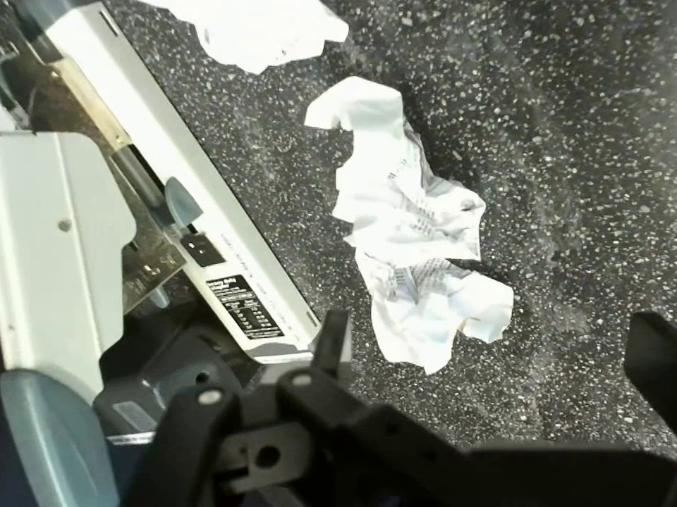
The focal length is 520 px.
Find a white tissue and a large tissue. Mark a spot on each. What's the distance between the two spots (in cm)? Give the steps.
White tissue: pixel (257, 34), depth ≈ 23.3 cm
Large tissue: pixel (410, 210), depth ≈ 25.0 cm
Gap across the image ≈ 10.5 cm
Depth gap = 25.0 − 23.3 = 1.7 cm
Total distance = √(gap across the image² + depth gap²) = √(10.5² + 1.7²) = 10.6 cm
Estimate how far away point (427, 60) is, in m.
0.26
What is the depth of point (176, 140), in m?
0.34
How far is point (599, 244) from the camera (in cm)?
28.8
